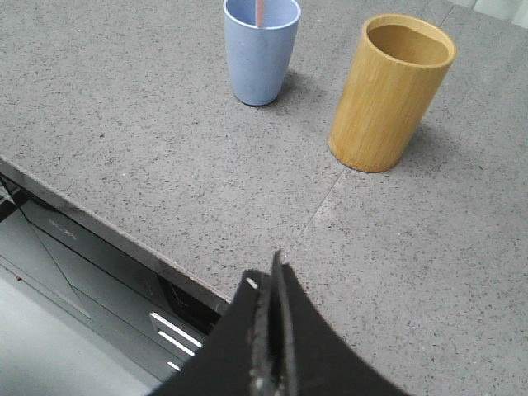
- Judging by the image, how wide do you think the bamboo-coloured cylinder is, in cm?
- About 7.7 cm
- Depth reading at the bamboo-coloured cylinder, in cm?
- About 33.0 cm
